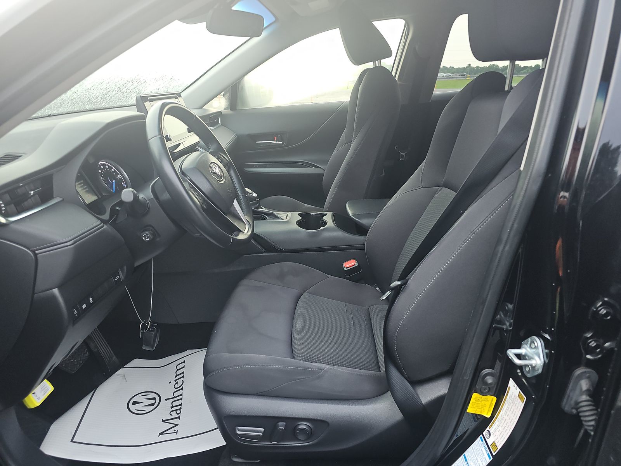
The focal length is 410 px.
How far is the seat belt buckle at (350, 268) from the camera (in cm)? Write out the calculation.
Edge pixels: (344, 271), (359, 264)
True size ≈ 5.2 cm
Size in the image = √((359 - 344)² + (271 - 264)²) = 17 px
Depth = focal length · true size / size in the image = 410 · 5.2 / 17 = 125.4 cm
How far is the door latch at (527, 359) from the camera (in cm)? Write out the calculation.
Edge pixels: (510, 360), (543, 341)
True size ≈ 5.3 cm
Size in the image = √((543 - 510)² + (360 - 341)²) = 38 px
Depth = focal length · true size / size in the image = 410 · 5.3 / 38 = 57.2 cm
